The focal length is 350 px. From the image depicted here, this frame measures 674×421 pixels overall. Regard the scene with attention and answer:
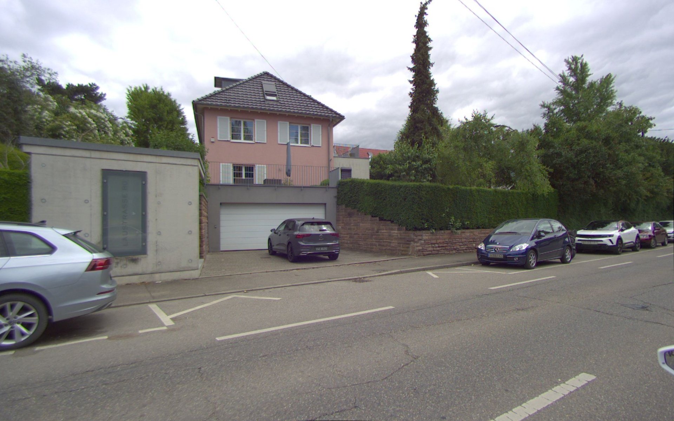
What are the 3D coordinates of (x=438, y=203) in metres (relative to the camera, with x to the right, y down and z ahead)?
(4.00, -0.38, 14.02)

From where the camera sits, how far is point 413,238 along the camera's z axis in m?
13.2

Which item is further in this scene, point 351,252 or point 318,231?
point 351,252

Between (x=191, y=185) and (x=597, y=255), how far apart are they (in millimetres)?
15123

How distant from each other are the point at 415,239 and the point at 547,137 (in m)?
12.4

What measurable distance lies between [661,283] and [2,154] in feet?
54.1

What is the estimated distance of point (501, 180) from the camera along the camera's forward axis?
22.4 m

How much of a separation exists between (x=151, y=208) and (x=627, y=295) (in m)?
10.1

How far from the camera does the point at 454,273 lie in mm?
9464

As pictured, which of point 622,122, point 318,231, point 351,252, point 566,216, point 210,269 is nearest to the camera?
point 210,269

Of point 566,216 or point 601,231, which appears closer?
point 601,231

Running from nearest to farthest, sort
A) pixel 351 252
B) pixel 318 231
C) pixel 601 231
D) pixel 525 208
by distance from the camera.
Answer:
pixel 318 231, pixel 351 252, pixel 601 231, pixel 525 208

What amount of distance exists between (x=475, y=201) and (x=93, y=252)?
47.0ft

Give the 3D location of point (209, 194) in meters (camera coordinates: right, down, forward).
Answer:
(-5.77, -0.81, 15.29)

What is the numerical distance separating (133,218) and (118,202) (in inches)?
18.8

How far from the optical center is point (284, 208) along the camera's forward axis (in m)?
16.6

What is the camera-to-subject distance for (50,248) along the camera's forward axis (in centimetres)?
438

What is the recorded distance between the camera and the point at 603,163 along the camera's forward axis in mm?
19639

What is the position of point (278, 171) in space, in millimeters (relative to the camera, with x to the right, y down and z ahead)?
(-4038, -2623, 22726)

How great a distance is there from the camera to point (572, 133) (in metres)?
20.2

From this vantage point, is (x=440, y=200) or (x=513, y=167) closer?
(x=440, y=200)

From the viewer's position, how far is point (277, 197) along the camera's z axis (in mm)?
16296

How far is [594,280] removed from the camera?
317 inches
